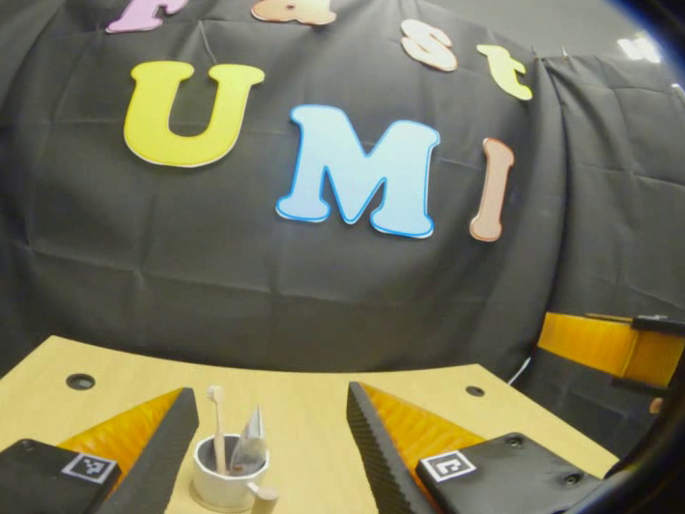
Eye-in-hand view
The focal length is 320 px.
### Okay, the surface at (82,163) versus the surface at (281,450): which one's closer to the camera?
the surface at (281,450)

### depth of the surface at (306,234)
Give it in mm.
752 mm

### How far is the surface at (332,140) from where the picture was taken (mm)?
731 mm

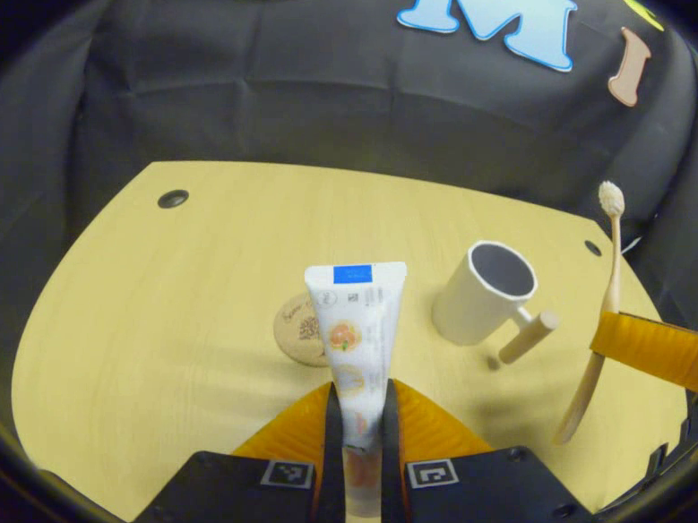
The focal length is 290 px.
### Okay, the surface at (143,123) versus the desktop @ (165,308): which one's closer to the camera?
the desktop @ (165,308)

### depth of the surface at (322,317)
Give it in mm.
95 mm

### How far is the surface at (327,327) from where the picture was taken (mm)?
96 mm

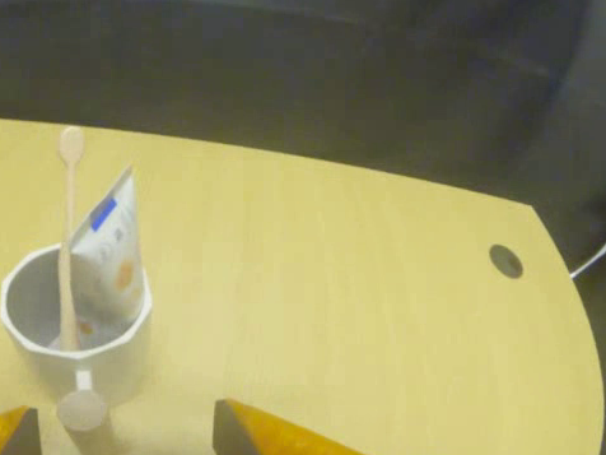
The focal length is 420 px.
### Okay, the surface at (185,291) versus the wooden desktop @ (350,288): which one's closer to the camera?
the surface at (185,291)

### depth of the surface at (376,352)
Give it in mm.
330 mm

### How far is the surface at (310,436) from where the picture was taken (mm)?
122 mm

